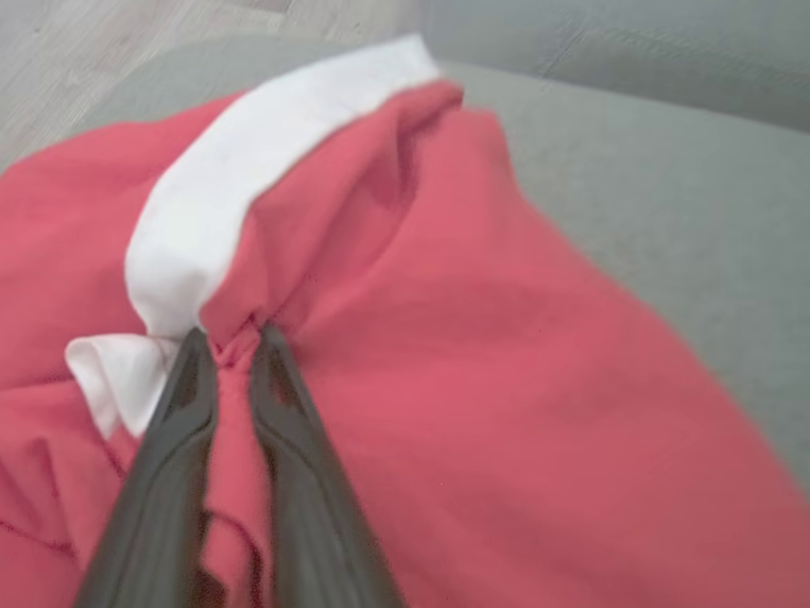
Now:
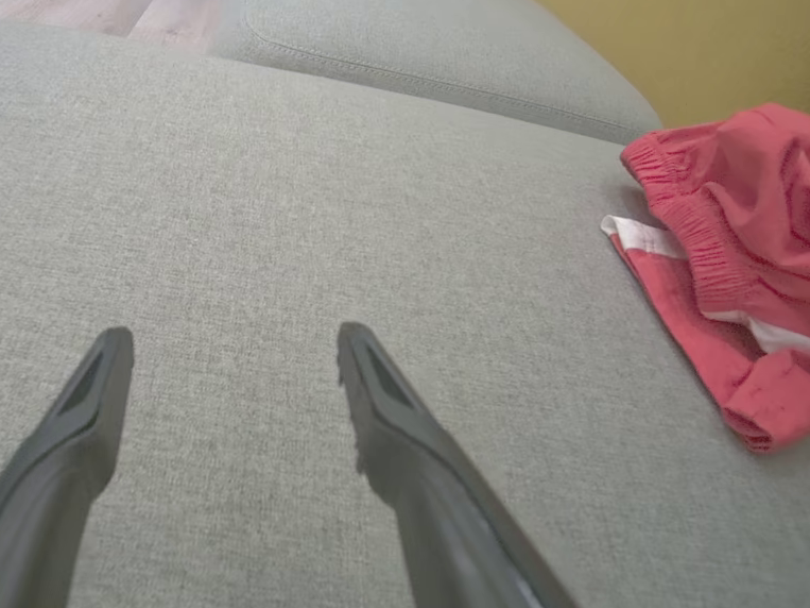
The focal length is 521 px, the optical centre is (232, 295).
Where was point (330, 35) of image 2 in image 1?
[707, 15]
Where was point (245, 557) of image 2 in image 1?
out of view
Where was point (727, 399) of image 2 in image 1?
out of view
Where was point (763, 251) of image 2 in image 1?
out of view
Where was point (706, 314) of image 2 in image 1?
out of view
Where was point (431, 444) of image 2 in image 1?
on the gripper
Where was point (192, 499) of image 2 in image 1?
out of view
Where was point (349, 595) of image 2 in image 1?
out of view
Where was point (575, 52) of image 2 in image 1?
out of view
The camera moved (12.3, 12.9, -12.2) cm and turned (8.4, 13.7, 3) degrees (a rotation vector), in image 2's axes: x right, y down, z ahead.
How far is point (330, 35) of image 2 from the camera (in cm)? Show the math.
Same point in image 1: (707, 15)
Lens distortion: too large to triangulate
Depth by eye ≈ 56.2 cm
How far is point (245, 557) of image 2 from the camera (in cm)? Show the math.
Same point in image 1: out of view, so can't triangulate
Depth by eye ≈ 14.2 cm
